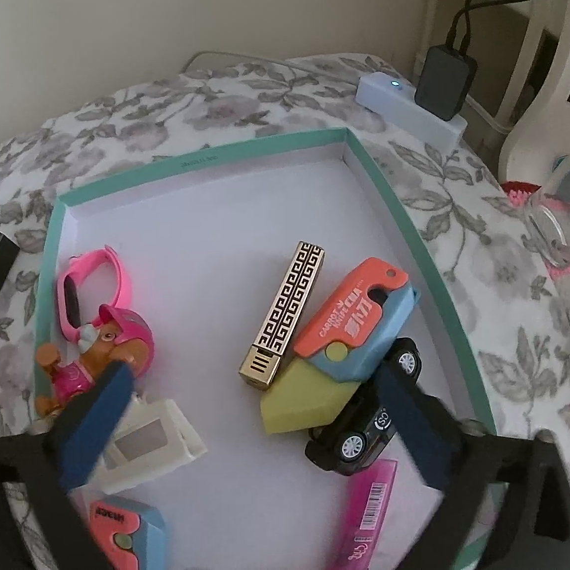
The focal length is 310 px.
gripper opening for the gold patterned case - 0.6 in.
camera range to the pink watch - 7.2 in.
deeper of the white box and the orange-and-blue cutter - The orange-and-blue cutter.
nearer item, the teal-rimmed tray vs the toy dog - The toy dog.
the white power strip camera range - 9.0 in.
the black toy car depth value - 4.3 in.
